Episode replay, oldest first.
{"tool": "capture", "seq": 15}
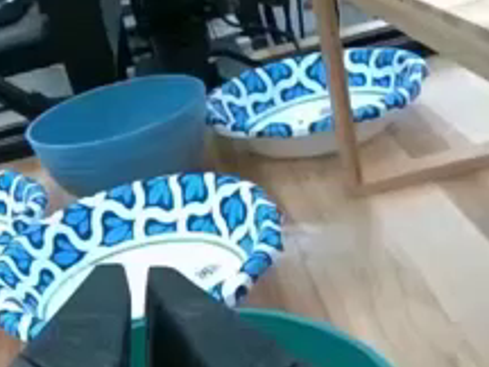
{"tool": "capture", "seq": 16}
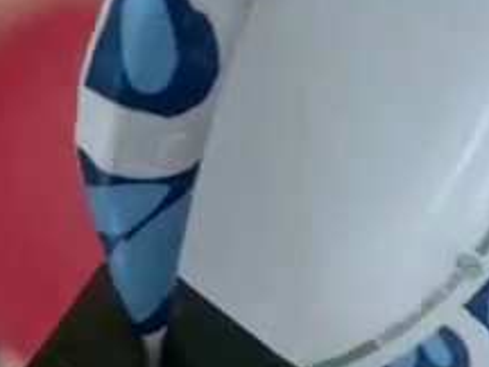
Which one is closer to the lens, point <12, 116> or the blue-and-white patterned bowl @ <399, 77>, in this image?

the blue-and-white patterned bowl @ <399, 77>

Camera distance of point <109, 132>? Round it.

roughly 7 centimeters

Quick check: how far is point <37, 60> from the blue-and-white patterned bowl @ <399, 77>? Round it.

roughly 17 centimeters

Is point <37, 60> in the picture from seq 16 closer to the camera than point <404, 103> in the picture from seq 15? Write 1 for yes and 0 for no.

1

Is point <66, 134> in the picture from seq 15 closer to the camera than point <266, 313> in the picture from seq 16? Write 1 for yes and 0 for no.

0

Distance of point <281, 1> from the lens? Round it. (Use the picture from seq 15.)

roughly 60 centimeters

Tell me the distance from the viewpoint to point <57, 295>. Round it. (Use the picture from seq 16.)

roughly 32 centimeters

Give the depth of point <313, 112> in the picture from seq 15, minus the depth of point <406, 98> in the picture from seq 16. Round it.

50 centimeters

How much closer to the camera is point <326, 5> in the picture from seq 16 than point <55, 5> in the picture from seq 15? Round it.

98 centimeters

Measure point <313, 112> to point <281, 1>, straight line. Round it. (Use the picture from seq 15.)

roughly 11 centimeters

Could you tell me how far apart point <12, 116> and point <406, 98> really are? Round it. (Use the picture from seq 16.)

roughly 18 centimeters

